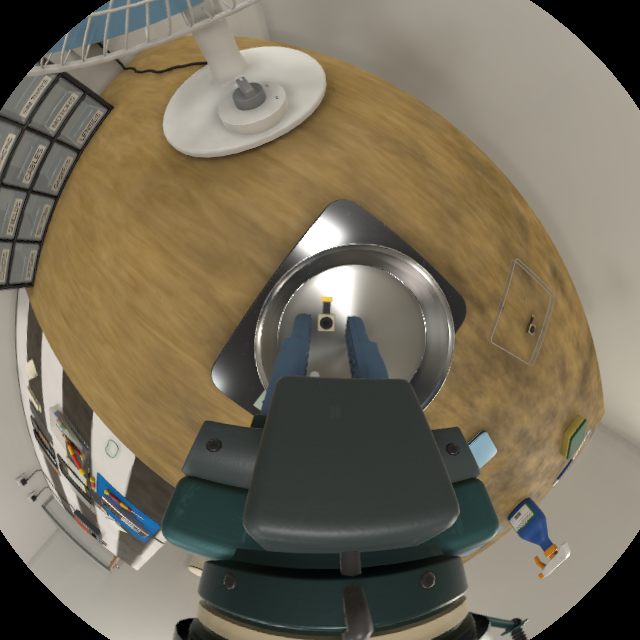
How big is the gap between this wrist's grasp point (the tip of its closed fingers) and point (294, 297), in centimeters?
3.7

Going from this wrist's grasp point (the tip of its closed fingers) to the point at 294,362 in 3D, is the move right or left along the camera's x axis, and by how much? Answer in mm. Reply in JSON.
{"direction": "left", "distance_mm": 18}

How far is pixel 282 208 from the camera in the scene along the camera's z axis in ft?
0.653

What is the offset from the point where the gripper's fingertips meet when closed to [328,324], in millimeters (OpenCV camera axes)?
(0, 0, 7)

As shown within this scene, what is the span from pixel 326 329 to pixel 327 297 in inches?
0.98

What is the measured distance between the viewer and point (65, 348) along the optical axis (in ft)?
0.733

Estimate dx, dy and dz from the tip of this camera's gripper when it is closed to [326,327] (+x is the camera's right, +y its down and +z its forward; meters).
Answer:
(-0.001, 0.002, 0.007)

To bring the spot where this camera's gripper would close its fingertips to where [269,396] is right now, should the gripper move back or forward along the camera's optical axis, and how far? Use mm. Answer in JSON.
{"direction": "back", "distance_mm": 83}

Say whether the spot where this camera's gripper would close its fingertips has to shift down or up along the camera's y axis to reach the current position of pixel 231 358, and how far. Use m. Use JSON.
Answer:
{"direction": "down", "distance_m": 0.032}

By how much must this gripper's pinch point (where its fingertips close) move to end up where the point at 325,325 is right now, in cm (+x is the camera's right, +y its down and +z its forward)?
(-0.2, 0.0, 0.7)

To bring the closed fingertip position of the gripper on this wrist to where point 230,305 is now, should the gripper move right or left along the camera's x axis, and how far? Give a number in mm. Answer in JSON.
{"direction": "left", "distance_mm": 93}

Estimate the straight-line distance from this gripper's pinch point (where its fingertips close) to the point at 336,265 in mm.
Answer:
47

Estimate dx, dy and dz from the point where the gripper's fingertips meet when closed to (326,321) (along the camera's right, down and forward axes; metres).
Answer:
(-0.001, -0.003, 0.007)

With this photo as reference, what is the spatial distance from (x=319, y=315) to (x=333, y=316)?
1.1cm

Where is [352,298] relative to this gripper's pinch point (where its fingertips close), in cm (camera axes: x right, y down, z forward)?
(2.0, -2.1, 1.3)

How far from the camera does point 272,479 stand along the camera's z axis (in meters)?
0.027

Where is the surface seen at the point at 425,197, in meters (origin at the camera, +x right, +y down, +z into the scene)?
(0.108, -0.125, 0.196)

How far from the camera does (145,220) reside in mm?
198

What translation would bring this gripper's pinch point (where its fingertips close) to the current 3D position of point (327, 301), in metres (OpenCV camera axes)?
(0.000, -0.018, 0.010)
